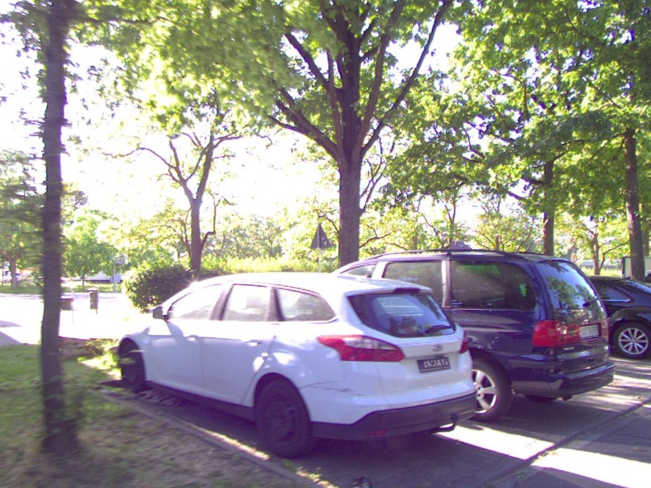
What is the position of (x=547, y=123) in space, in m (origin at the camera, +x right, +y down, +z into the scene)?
(5.26, -2.80, 15.10)

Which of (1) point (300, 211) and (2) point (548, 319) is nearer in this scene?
(2) point (548, 319)

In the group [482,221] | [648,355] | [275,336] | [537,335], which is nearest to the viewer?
[275,336]

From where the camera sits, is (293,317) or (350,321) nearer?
(350,321)

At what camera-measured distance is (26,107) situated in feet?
13.6

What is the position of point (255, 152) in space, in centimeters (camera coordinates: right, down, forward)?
(-256, -321, 2115)

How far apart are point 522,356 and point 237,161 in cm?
1694

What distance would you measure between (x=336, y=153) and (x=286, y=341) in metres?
9.74

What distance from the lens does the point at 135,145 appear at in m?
18.3

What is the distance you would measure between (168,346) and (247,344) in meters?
1.32

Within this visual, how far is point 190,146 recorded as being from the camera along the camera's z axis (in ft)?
64.7

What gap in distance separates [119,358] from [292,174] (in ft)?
53.1

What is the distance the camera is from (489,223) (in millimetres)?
36427

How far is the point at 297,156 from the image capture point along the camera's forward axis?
25.1 m

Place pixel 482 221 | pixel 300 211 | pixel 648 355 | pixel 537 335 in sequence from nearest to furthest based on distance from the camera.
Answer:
pixel 537 335 < pixel 648 355 < pixel 300 211 < pixel 482 221

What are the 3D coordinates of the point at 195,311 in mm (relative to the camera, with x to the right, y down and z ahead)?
(-1334, 669, 5835)

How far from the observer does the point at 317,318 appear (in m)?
4.74

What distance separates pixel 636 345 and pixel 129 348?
9.44 meters

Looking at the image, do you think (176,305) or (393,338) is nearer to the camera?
(393,338)

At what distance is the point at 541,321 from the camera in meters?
6.01

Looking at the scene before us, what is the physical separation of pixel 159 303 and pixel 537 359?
388 cm

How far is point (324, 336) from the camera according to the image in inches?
180

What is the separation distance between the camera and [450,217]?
32.4 m
